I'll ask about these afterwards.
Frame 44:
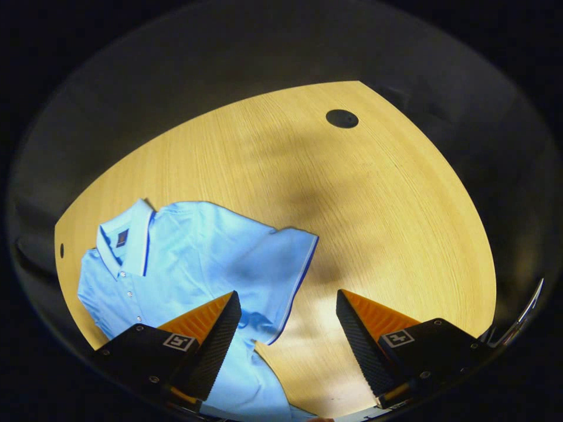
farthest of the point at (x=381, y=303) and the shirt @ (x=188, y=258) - the shirt @ (x=188, y=258)
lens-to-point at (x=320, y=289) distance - 0.176 metres
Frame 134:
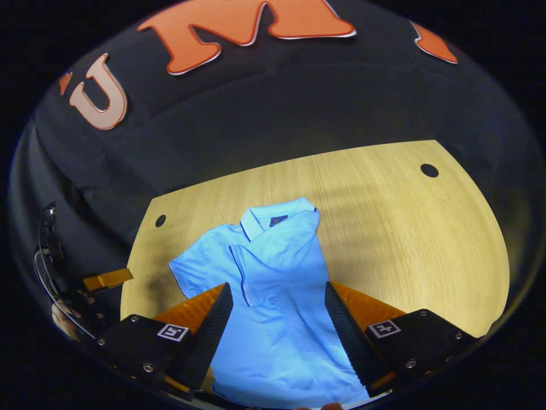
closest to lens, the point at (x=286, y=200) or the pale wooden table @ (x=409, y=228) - the pale wooden table @ (x=409, y=228)
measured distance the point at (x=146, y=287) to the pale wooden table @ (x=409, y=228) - 0.697 metres
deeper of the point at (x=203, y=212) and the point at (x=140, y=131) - the point at (x=203, y=212)
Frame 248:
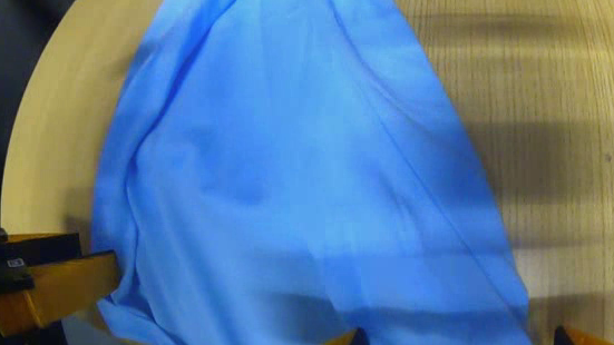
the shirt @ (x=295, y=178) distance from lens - 0.176 metres
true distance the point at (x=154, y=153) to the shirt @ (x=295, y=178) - 0.111 metres
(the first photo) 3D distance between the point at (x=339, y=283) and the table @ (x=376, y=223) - 0.086 metres
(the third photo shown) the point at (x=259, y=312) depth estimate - 0.172 metres
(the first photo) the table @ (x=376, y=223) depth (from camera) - 0.191 metres
